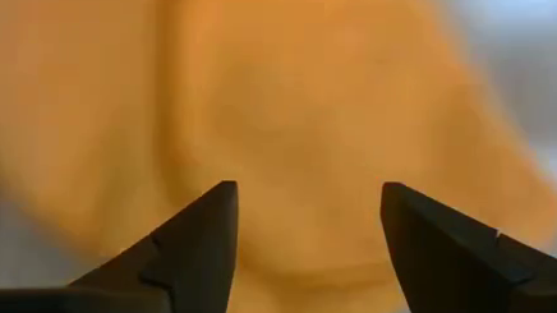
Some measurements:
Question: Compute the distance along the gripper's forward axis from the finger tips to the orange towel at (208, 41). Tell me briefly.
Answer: 2.8 inches or so.

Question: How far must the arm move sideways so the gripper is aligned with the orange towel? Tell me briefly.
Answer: Close to 1.6 inches left.

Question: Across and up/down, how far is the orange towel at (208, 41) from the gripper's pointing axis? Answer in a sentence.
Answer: You'd move 1.6 inches left and 1.2 inches up.

